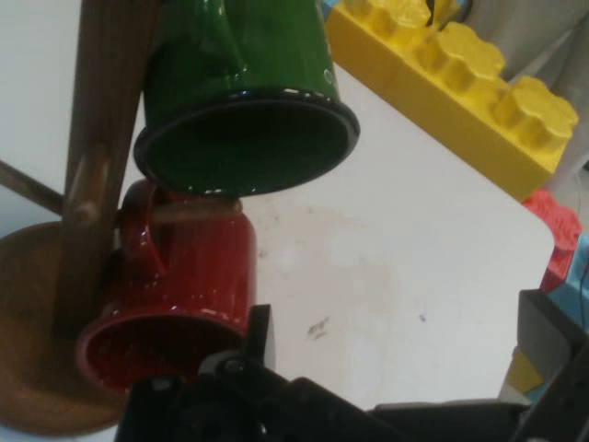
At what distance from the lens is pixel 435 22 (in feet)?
3.426

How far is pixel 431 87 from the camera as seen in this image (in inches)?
36.90

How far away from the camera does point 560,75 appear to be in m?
0.960

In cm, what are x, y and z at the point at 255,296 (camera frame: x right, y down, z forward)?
(-2.3, 4.4, 32.2)

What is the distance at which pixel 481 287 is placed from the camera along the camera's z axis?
1.754 ft

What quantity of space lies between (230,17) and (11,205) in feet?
0.905

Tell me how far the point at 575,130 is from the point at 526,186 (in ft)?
0.415

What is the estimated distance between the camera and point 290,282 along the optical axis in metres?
0.459

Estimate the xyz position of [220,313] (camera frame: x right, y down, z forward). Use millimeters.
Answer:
(-36, 45, 266)

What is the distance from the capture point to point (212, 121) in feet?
0.855

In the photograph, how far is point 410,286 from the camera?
503 millimetres

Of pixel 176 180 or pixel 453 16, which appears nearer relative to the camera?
pixel 176 180

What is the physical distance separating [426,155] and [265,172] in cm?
40.1

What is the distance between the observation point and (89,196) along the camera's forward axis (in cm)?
17.4

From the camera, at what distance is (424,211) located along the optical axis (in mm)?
570

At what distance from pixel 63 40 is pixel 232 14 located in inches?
14.74

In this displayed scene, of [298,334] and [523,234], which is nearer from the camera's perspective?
[298,334]

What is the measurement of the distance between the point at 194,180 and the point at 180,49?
0.214 ft

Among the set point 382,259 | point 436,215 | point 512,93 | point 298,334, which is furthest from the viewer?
point 512,93

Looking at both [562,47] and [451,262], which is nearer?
[451,262]

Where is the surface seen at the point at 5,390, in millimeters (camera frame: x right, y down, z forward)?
(-167, 99, 324)

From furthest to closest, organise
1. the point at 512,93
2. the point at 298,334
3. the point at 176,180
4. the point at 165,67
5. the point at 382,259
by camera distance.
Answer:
the point at 512,93 > the point at 382,259 > the point at 298,334 > the point at 176,180 > the point at 165,67

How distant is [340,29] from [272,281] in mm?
628
